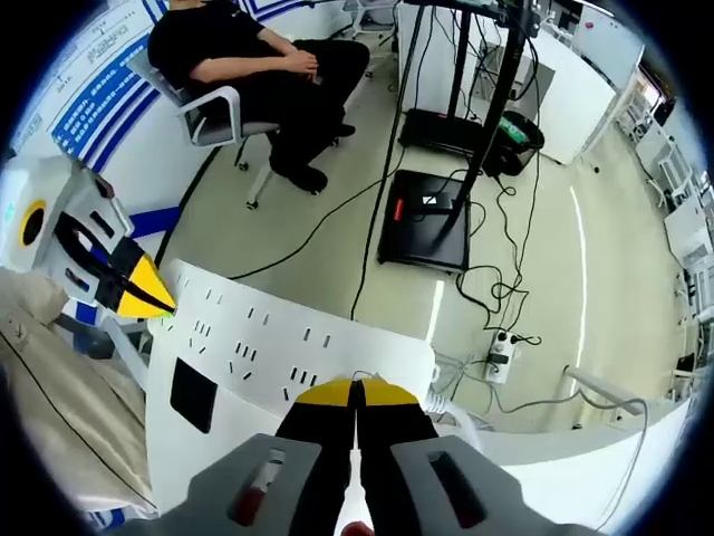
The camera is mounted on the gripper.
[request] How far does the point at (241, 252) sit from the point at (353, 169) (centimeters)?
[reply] 69.3 centimeters or so.
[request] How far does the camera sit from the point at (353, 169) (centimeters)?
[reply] The camera is 110.4 centimeters from the point at (353, 169).
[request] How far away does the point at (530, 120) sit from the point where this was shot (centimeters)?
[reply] It's 84.3 centimeters away.
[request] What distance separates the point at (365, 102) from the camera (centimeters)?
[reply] Somewhere near 128.0 centimeters.
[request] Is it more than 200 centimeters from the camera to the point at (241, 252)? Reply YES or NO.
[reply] NO.
